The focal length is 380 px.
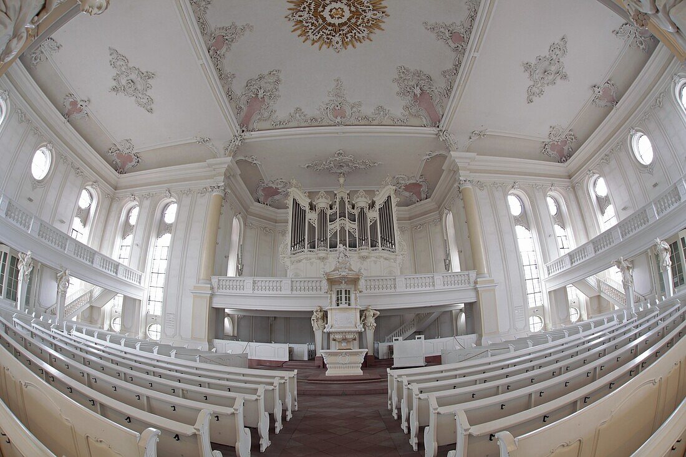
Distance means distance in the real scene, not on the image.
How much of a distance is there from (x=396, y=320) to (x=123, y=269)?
12.7 m

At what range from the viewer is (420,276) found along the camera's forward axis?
15.3 m

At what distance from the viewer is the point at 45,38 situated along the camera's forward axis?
11.4 metres

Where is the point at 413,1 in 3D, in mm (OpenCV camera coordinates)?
(2404, -7778, 13086)

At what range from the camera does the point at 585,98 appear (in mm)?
14828

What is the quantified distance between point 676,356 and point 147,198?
19148 mm

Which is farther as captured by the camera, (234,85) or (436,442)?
(234,85)

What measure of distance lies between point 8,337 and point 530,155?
62.2ft

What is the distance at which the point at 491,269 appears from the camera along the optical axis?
15656 mm

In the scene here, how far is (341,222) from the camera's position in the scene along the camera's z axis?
17766 millimetres

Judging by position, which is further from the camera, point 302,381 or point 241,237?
point 241,237

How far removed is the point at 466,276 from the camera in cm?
1543

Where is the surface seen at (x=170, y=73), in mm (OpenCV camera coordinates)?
(-6317, -5689, 13992)

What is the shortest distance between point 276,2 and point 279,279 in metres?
10.1

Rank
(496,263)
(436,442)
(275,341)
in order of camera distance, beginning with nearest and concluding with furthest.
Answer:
(436,442) < (496,263) < (275,341)

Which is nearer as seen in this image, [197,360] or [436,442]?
[436,442]

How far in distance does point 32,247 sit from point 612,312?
731 inches

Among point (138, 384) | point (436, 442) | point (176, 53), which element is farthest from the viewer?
point (176, 53)

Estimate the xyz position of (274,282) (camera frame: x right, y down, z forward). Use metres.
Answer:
(-2.76, 2.17, 15.45)

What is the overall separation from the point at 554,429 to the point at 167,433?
2.73 metres

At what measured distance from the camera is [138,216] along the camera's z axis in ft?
57.6

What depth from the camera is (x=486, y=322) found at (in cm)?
1460

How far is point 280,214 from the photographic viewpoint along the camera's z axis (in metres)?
22.4
